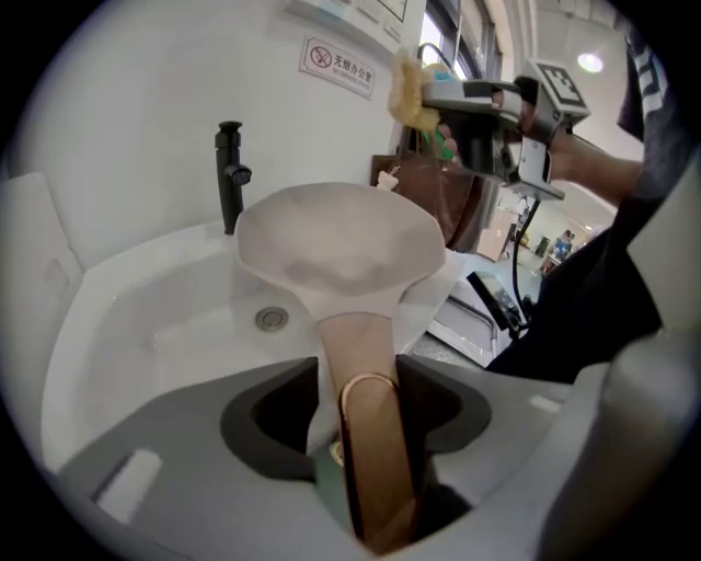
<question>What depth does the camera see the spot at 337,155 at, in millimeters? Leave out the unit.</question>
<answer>431</answer>
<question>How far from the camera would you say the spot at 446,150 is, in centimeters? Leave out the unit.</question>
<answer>43</answer>
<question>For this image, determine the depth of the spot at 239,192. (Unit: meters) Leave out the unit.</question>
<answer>0.24</answer>
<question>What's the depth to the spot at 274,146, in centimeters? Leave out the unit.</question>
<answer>31</answer>
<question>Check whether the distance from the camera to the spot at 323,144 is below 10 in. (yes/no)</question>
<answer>No</answer>
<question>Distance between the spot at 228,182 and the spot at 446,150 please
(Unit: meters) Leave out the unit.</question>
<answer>0.63</answer>
